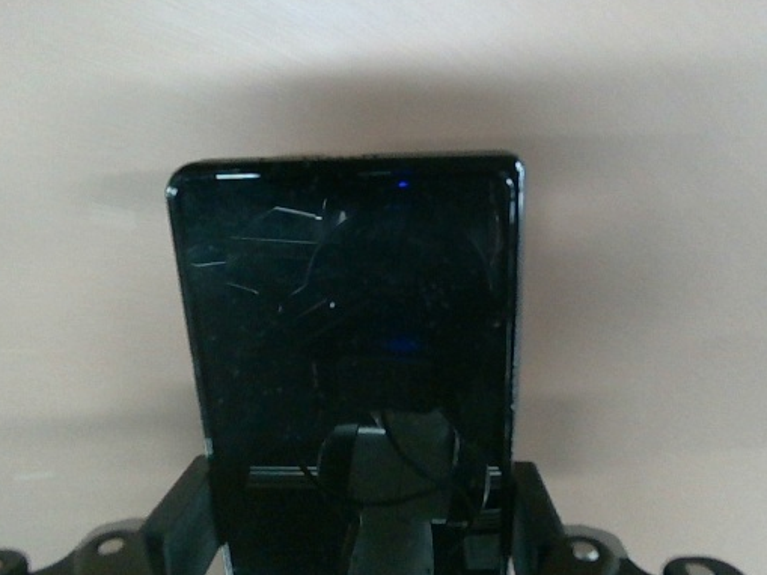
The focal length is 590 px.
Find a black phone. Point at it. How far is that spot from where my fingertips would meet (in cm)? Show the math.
Where the fingertips would meet: pixel (370, 482), depth ≈ 16.4 cm
Black phone: pixel (350, 283), depth ≈ 11.5 cm
Forward = object depth - fingertip depth = 11.5 - 16.4 = -4.9 cm
Right of the fingertips ≈ -0.1 cm
Down from the fingertips ≈ -5.7 cm
Straight-line distance = sqrt(forward^2 + right^2 + down^2) = sqrt((-4.9)^2 + (-0.1)^2 + (-5.7)^2) = 7.5 cm
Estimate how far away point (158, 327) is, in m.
0.165
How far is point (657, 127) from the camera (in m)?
0.147
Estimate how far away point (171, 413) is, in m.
0.175
